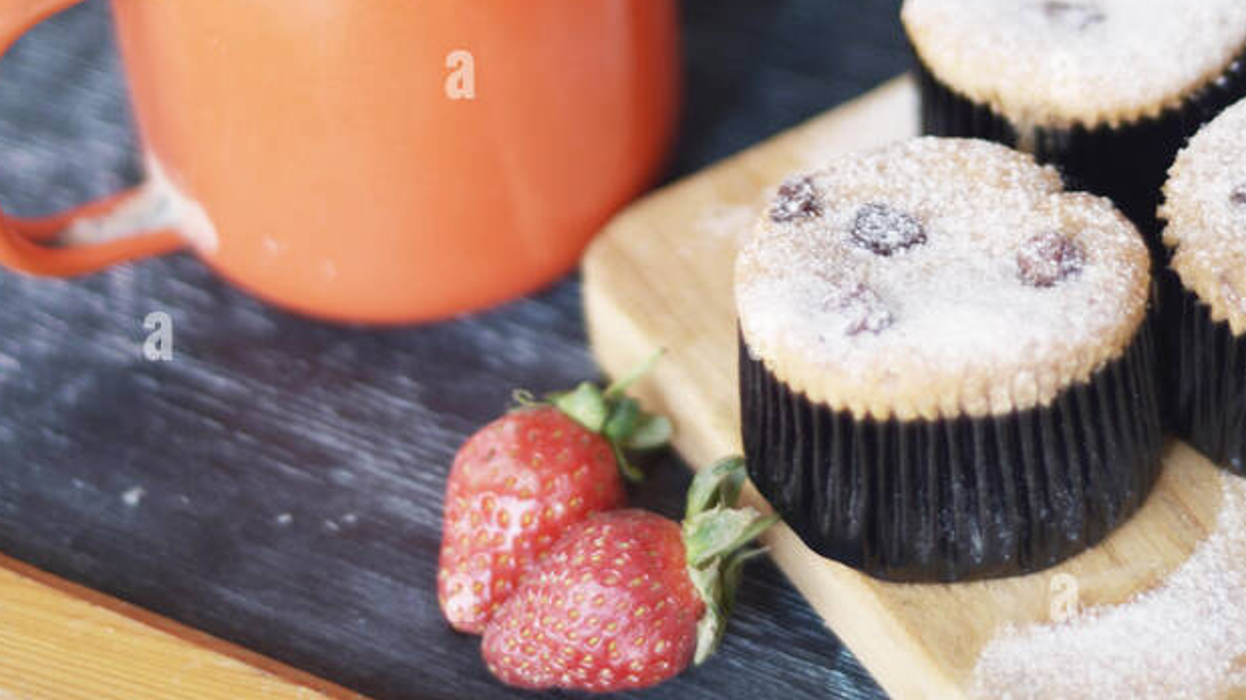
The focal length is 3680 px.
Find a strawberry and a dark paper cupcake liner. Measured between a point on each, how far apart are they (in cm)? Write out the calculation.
Strawberry: pixel (629, 592), depth ~ 46.8 cm
Dark paper cupcake liner: pixel (959, 475), depth ~ 45.6 cm
Offset in the image plane ~ 4.5 cm
Depth offset = 46.8 - 45.6 = 1.2 cm
Straight-line distance = sqrt(offset in the image plane**2 + depth offset**2) = sqrt(4.5**2 + 1.2**2) = 4.7 cm
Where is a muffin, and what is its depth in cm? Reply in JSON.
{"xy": [947, 363], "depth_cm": 45.0}
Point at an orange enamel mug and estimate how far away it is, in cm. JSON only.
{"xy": [353, 1], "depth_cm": 48.1}
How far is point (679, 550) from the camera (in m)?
0.48
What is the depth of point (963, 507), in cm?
45.8
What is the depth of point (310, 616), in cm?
48.9
